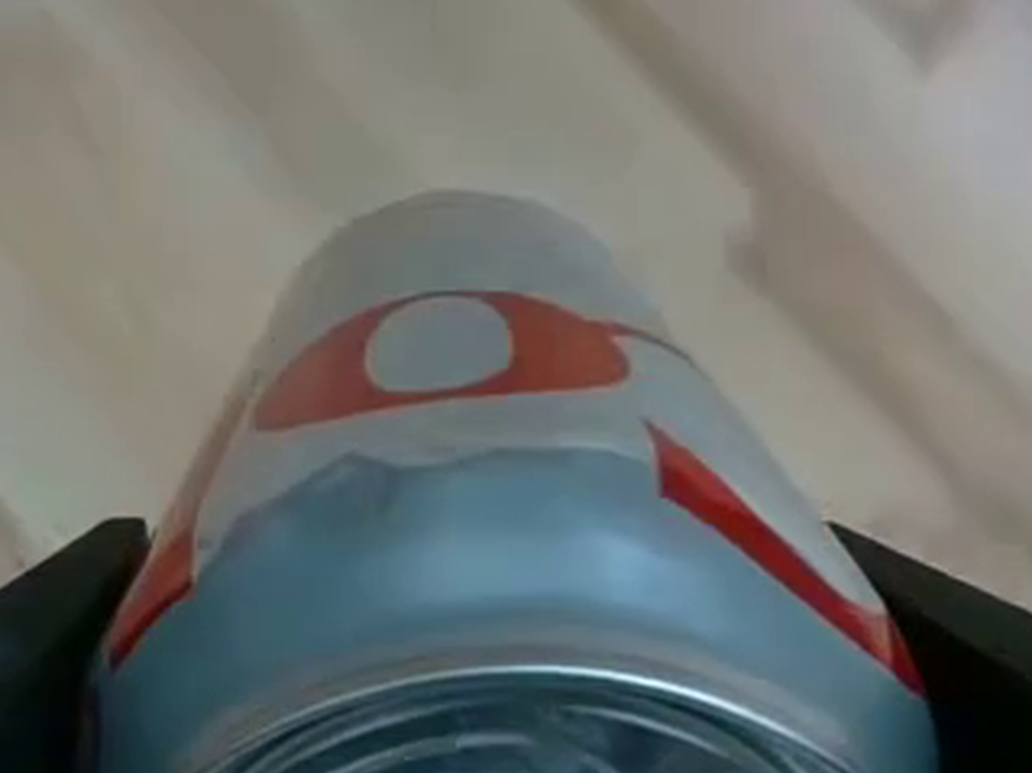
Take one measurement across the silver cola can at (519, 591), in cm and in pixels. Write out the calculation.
Real span ~ 5.6 cm
Endpoints: (134, 591), (871, 591)
Apparent span = 871 - 134 = 737 px
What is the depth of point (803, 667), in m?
0.07
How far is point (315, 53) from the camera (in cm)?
23.6
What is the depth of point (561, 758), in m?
0.07
